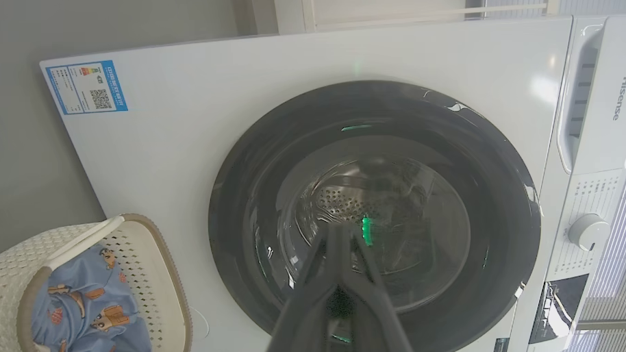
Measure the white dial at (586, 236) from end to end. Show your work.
Physical size ≈ 5.0 cm
Edges: (580, 247), (599, 216)
Size in the image = sqrt((599 - 580)^2 + (247 - 216)^2) = 36 px
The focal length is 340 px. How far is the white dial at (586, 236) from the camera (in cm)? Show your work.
Distance from the camera = focal length * physical size / size in the image = 340 * 5.0 / 36 = 47.2 cm
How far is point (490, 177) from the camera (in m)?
0.420
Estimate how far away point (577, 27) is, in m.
0.361
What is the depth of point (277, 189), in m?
0.463
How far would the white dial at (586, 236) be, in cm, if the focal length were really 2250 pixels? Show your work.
Distance from the camera = focal length * physical size / size in the image = 2250 * 5.0 / 36 = 312.5 cm
